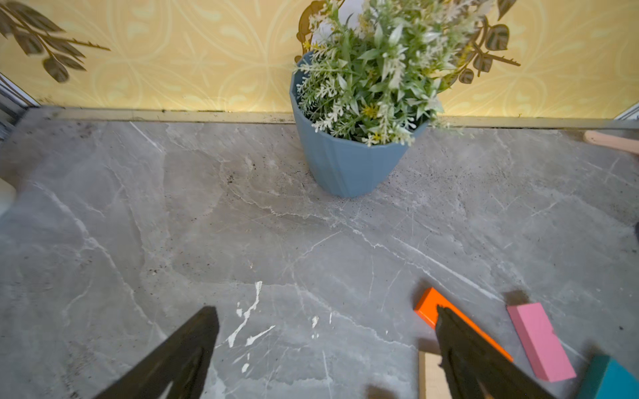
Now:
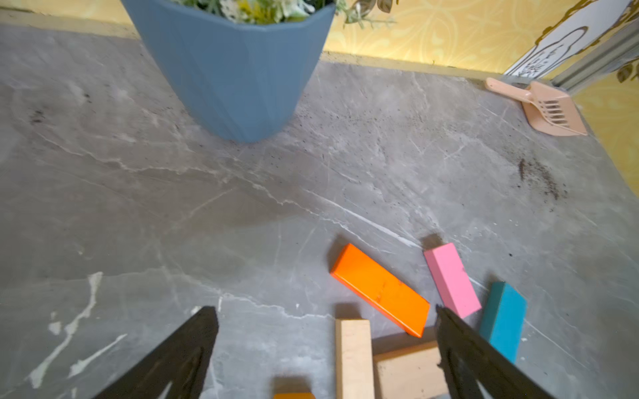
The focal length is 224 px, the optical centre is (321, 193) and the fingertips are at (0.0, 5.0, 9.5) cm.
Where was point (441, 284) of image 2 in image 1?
[527, 342]
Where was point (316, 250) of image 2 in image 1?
[402, 288]
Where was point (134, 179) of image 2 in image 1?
[278, 220]
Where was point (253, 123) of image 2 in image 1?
[359, 186]
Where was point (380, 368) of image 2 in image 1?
out of view
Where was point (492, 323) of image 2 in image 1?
[591, 397]
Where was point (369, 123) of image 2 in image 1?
[450, 180]
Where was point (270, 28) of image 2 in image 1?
[388, 145]
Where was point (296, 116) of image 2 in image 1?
[387, 176]
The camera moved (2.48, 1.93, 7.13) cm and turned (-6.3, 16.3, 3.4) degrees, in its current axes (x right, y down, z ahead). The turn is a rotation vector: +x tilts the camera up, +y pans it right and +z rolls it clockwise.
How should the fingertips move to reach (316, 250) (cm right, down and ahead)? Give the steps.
In image 1: (402, 288)
Lens distortion: small
Without the rotation = (402, 288) rotated by (6.3, -16.3, -3.4) degrees = (338, 253)
Parallax in x = 338 - 316 = 22 px
Pixels from centre = 338 - 321 = 17 px
Depth = (focal length × move right - pixels from centre × move ahead) / parallax = (224 × 2.48 - 17 × 7.13) / 22 = (555.52 - 121.21) / 22 = 434.31 / 22 = 19.7 cm
Right of the camera ≈ -0.5 cm
Down from the camera ≈ 4.7 cm
From the fingertips = (right, down, depth) - fingertips = (-0.5, 4.7, 19.7) - (0.0, 5.0, 9.5) = (-0.5, -0.3, 10.2) cm
Would the fingertips close on that exact spot? no
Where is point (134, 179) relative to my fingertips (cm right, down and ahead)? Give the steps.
In image 1: (278, 220)
Lens distortion: small
Without the rotation = (278, 220) rotated by (6.3, -16.3, -3.4) degrees = (208, 201)
Parallax in x = 208 - 134 = 74 px
Pixels from centre = 208 - 321 = -113 px
Depth = (focal length × move right - pixels from centre × move ahead) / parallax = (224 × 2.48 - (-113) × 7.13) / 74 = (555.52 - (-805.69)) / 74 = 1361.21 / 74 = 18.4 cm
Right of the camera = (x - centre x) × depth / focal length = (134 - 321) × 18.4 / 224 = -15.4 cm
Down from the camera = (y - centre y) × depth / focal length = (179 - 193) × 18.4 / 224 = -1.1 cm
From the fingertips = (right, down, depth) - fingertips = (-15.4, -1.1, 18.4) - (0.0, 5.0, 9.5) = (-15.4, -6.1, 8.9) cm
Would the fingertips close on that exact spot? no
